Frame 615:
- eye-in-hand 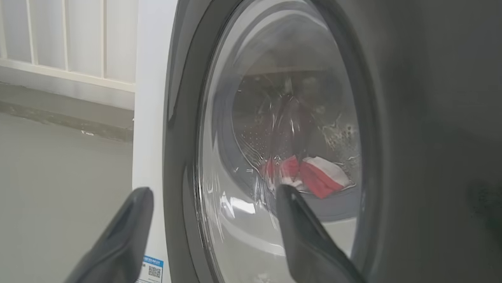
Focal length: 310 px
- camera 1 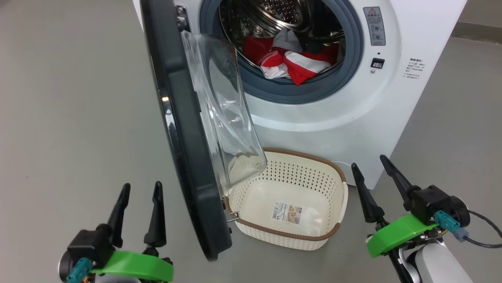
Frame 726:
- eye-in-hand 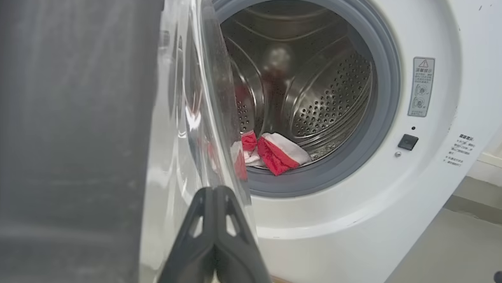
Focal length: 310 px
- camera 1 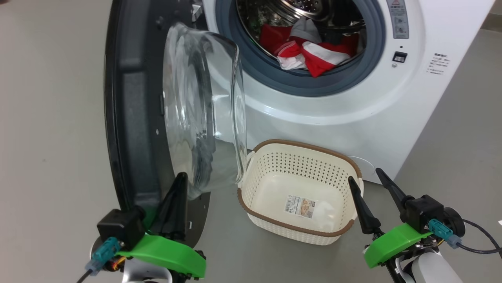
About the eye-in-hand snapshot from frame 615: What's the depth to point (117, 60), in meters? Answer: 1.35 meters.
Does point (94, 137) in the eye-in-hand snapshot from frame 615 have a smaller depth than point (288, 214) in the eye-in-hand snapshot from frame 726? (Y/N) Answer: N.
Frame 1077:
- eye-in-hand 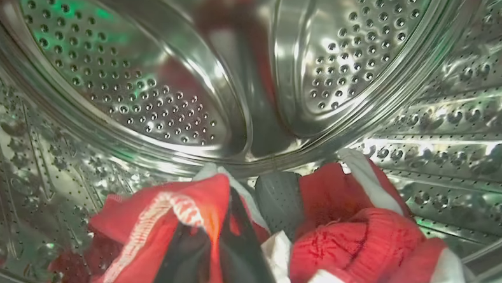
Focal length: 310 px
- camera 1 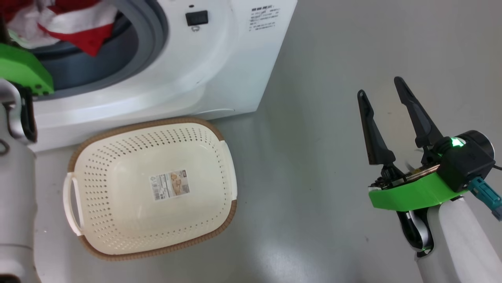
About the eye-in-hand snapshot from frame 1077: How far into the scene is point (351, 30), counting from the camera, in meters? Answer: 0.36 meters.
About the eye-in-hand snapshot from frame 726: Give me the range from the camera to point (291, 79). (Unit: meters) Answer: 0.82 meters.
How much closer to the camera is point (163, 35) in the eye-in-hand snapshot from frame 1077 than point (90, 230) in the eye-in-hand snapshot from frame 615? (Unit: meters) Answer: 0.47 meters.
